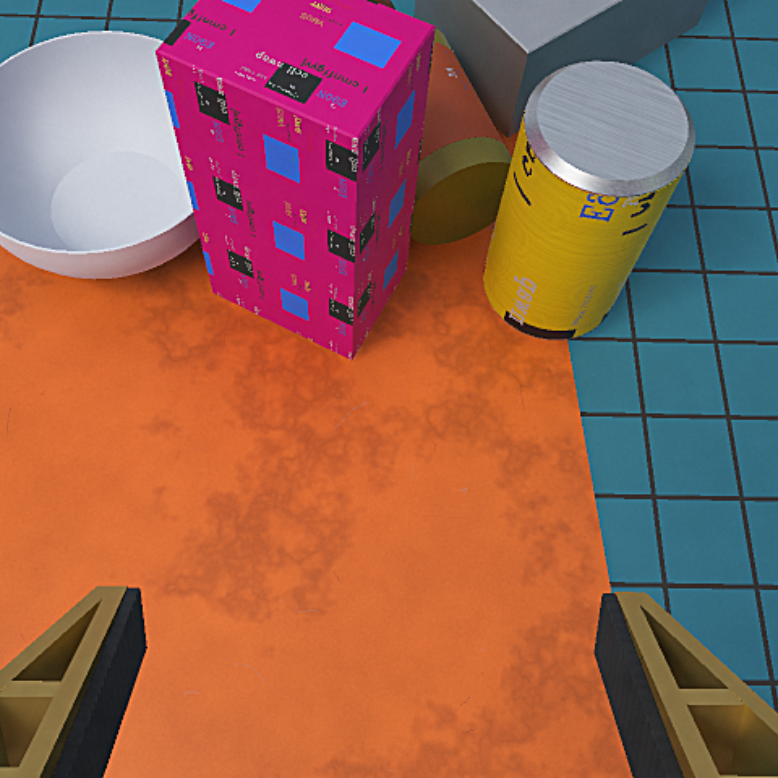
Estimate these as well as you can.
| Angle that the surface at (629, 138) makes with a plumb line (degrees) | 90 |
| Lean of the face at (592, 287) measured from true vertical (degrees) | 0 |
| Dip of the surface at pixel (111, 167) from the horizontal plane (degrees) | 0 |
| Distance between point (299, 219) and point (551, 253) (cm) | 11 |
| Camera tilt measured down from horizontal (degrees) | 65 |
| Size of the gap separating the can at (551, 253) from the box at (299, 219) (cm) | 4 |
